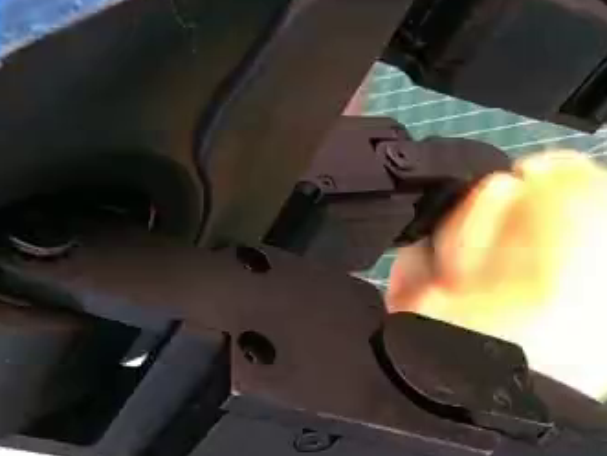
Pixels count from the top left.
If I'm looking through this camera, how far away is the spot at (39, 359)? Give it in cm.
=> 6.3
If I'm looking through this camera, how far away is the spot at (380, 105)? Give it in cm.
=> 27.9
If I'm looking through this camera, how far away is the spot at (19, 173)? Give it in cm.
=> 6.1
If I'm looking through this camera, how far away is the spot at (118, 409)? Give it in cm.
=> 6.9
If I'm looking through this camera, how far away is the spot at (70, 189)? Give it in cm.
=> 6.5
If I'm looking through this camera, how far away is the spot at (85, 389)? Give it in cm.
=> 6.9
